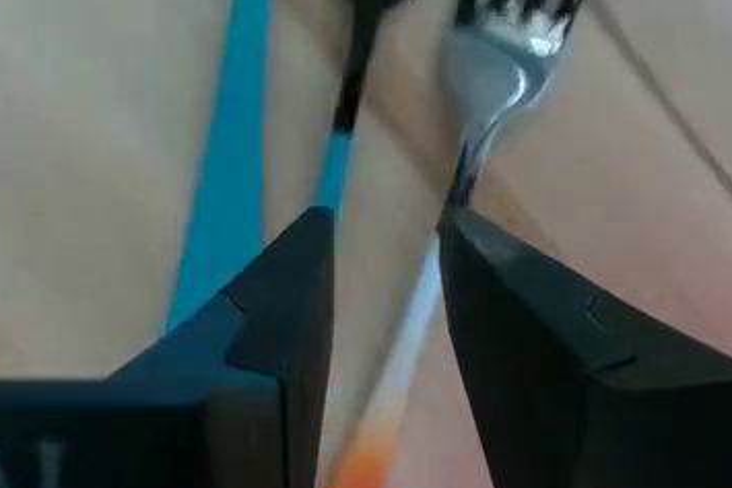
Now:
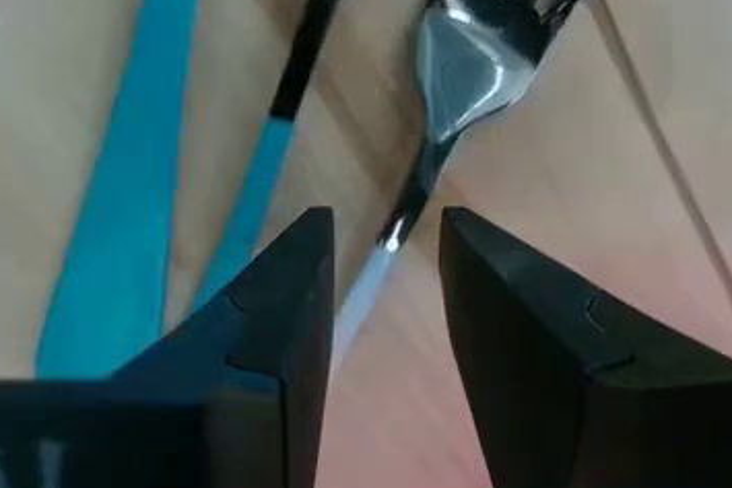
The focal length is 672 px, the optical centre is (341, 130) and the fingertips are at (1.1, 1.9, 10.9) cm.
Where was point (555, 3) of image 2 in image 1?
[559, 13]
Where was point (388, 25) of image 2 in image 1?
[423, 49]
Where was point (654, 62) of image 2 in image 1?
[661, 56]
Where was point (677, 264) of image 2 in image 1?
[721, 236]
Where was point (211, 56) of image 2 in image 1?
[282, 90]
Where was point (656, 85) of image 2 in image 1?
[666, 73]
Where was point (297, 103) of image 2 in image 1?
[353, 121]
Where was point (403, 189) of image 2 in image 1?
[451, 186]
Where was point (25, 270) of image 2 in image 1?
[147, 293]
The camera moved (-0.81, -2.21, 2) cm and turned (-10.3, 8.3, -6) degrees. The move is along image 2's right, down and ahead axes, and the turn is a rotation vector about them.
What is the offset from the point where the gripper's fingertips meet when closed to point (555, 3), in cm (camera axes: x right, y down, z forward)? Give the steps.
In image 1: (559, 13)
Lens distortion: small
Corrected for the turn = (559, 13) rotated by (10.3, -8.3, 6) degrees = (480, -91)
Disparity in y = -91 - 3 = -94 px
Pixels from centre = -91 - 130 = -221 px
Depth = (focal length * move down - pixels from centre * move ahead) / disparity = (672 * (-2.21) - (-221) * 2) / (-94) = (-1485.12 - (-442)) / (-94) = -1043.12 / (-94) = 11.1 cm
Right of the camera = (x - centre x) * depth / focal length = (555 - 341) * 11.1 / 672 = 3.5 cm
Down from the camera = (y - centre y) * depth / focal length = (3 - 130) * 11.1 / 672 = -2.1 cm
From the fingertips = (right, down, depth) - fingertips = (3.5, -2.1, 11.1) - (1.1, 1.9, 10.9) = (2.4, -4.0, 0.2) cm
Between the fingers? no
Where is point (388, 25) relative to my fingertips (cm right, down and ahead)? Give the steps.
In image 1: (423, 49)
Lens distortion: small
Corrected for the turn = (423, 49) rotated by (10.3, -8.3, 6) degrees = (341, -72)
Disparity in y = -72 - 25 = -97 px
Pixels from centre = -72 - 130 = -202 px
Depth = (focal length * move down - pixels from centre * move ahead) / disparity = (672 * (-2.21) - (-202) * 2) / (-97) = (-1485.12 - (-404)) / (-97) = -1081.12 / (-97) = 11.1 cm
Right of the camera = (x - centre x) * depth / focal length = (388 - 341) * 11.1 / 672 = 0.8 cm
Down from the camera = (y - centre y) * depth / focal length = (25 - 130) * 11.1 / 672 = -1.7 cm
From the fingertips = (right, down, depth) - fingertips = (0.8, -1.7, 11.1) - (1.1, 1.9, 10.9) = (-0.3, -3.6, 0.2) cm
Between the fingers? no
